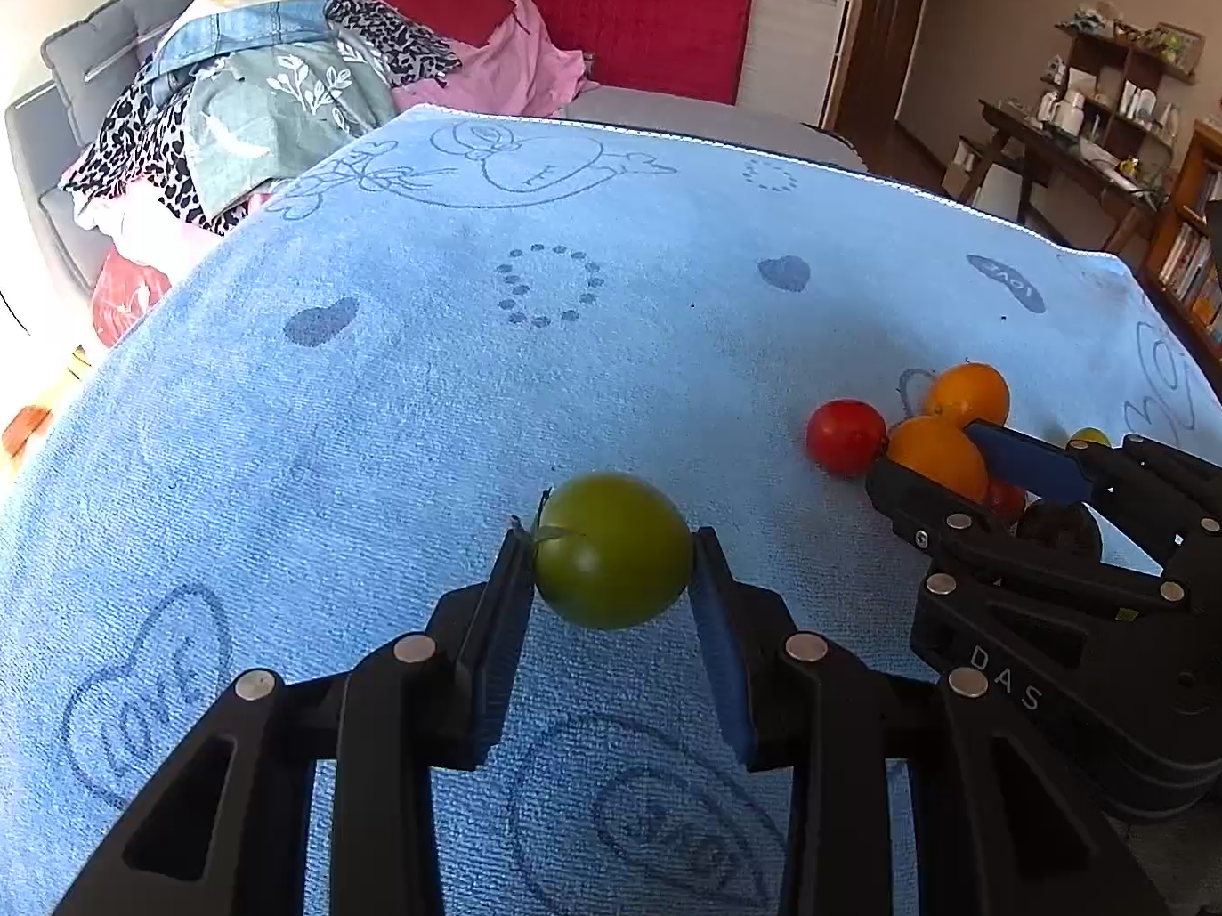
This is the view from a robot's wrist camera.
If the photo were rotated 180 degrees, would the green tomato at pixel (618, 557) be to the left or right of the orange tomato at pixel (925, 445)?

right

If someone said the green tomato at pixel (618, 557) is farther from the camera than the orange tomato at pixel (925, 445), would they be wrong or right?

wrong

To slide the green tomato at pixel (618, 557) toward the orange tomato at pixel (925, 445), which way do I push it, left or right, from the camera's view?

right

If this were one lens of a stereo pair, which would show the smaller disparity between left and right images: the orange tomato at pixel (925, 445) or the green tomato at pixel (618, 557)?

the orange tomato

